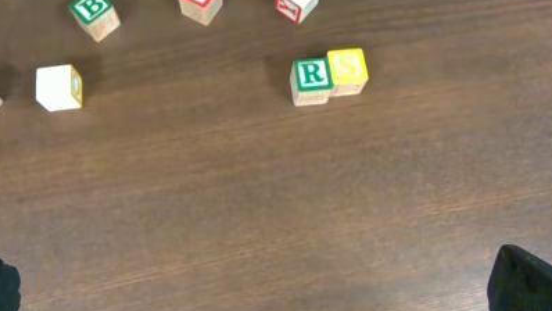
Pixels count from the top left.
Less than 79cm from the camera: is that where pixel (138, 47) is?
yep
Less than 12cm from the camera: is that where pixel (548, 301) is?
yep
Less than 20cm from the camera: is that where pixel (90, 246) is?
nope
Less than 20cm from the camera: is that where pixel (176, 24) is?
nope
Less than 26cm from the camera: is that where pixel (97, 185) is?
nope
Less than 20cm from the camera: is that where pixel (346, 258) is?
nope
